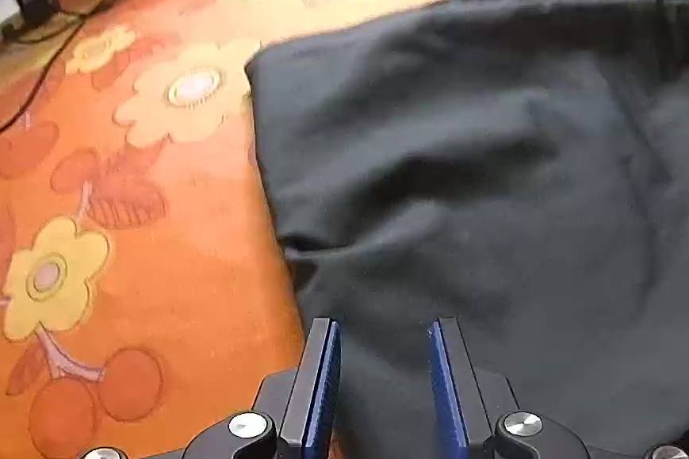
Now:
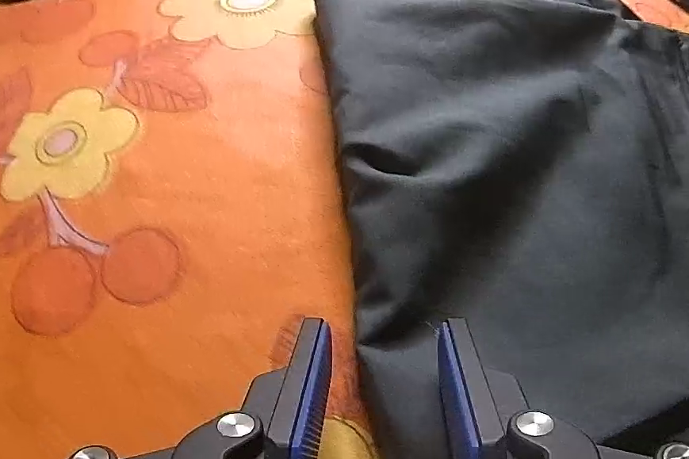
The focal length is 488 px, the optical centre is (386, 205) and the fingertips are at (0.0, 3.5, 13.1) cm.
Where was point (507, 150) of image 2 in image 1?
[460, 187]
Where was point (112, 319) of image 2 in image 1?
[113, 437]
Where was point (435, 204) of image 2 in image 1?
[384, 271]
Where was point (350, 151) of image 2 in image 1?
[286, 239]
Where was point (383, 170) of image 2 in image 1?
[327, 246]
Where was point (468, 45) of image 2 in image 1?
[401, 83]
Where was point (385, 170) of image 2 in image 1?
[329, 246]
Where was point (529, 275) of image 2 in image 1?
[501, 322]
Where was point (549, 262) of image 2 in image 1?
[521, 302]
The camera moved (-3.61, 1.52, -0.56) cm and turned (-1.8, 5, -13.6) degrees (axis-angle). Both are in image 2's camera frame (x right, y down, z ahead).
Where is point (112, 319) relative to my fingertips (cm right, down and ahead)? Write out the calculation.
Match in image 1: (113, 437)
Lens distortion: too large to triangulate
Depth ≈ 13.8 cm
Right of the camera ≈ -8.9 cm
Down from the camera ≈ 3.7 cm
Offset = (right, down, depth) - fingertips = (-8.9, 3.7, 13.8) - (0.0, 3.5, 13.1) = (-8.9, 0.2, 0.7) cm
Would closing now pinch that exact spot? no
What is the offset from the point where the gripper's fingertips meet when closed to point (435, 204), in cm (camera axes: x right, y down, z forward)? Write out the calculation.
Match in image 1: (384, 271)
Lens distortion: small
Without the rotation = (384, 271) rotated by (1.8, -5, 13.6) degrees = (328, 249)
Parallax in x = 328 - 435 = -107 px
Pixels from centre = 328 - 386 = -58 px
Depth = (focal length * move right - pixels from centre * move ahead) / parallax = (488 * (-3.61) - (-58) * (-0.56)) / (-107) = (-1761.68 - 32.48) / (-107) = -1794.16 / (-107) = 16.8 cm
Right of the camera = (x - centre x) * depth / focal length = (435 - 386) * 16.8 / 488 = 1.7 cm
Down from the camera = (y - centre y) * depth / focal length = (204 - 205) * 16.8 / 488 = 0.0 cm
Offset = (right, down, depth) - fingertips = (1.7, 0.0, 16.8) - (0.0, 3.5, 13.1) = (1.7, -3.5, 3.7) cm
Would closing now pinch that exact spot? no
